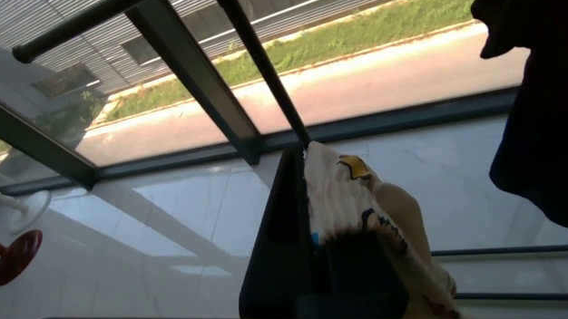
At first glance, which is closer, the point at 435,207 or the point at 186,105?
the point at 435,207

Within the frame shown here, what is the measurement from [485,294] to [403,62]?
2.656ft

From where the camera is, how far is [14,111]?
1450 millimetres

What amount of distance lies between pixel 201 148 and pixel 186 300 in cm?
72.7

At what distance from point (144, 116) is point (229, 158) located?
51.1 centimetres

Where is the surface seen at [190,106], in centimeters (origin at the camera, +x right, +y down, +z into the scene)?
(-45.3, -25.8, 142.7)

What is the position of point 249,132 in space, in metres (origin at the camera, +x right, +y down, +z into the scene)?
(-0.157, -0.119, 1.306)

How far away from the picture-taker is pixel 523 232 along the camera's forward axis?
86.3 cm

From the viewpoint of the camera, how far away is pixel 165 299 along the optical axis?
3.823ft

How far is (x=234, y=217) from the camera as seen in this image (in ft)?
4.162

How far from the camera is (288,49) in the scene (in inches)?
44.67

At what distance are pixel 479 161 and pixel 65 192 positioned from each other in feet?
7.362

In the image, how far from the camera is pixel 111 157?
70.20 inches

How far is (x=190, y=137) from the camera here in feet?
5.102

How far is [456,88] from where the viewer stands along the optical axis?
44.21 inches

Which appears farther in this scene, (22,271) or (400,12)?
(22,271)

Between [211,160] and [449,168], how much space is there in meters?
1.051

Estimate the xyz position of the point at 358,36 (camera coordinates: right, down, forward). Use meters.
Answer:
(0.267, -0.443, 1.065)

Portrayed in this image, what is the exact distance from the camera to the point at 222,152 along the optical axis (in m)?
1.458

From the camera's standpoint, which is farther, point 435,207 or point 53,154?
point 53,154

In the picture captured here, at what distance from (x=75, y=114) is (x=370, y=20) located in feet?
5.086
